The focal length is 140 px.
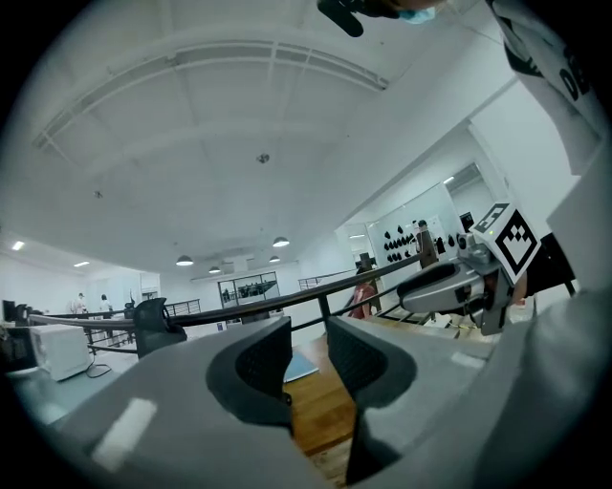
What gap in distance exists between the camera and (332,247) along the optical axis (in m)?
4.181

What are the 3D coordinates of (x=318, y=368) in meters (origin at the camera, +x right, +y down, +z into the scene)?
(0.047, 0.494, 0.479)

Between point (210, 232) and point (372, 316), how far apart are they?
4.934m

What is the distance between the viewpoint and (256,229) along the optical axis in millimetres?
4802

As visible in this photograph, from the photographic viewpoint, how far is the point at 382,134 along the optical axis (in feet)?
5.841

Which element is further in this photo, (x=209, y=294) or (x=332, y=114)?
(x=209, y=294)

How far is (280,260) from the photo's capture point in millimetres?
5932

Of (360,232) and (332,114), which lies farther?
(360,232)

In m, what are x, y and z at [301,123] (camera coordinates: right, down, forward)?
(-0.093, -2.092, 2.022)

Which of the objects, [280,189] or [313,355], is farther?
[280,189]

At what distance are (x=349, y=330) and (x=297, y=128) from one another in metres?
2.922

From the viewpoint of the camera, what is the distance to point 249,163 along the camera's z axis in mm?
2538

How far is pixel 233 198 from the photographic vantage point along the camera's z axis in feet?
10.657

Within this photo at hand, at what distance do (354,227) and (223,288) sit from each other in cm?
549.4

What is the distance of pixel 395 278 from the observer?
142.54 inches

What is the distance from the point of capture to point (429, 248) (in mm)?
1532

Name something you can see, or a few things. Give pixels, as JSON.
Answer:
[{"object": "table", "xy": [321, 419]}]

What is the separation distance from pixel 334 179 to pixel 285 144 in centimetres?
128.0
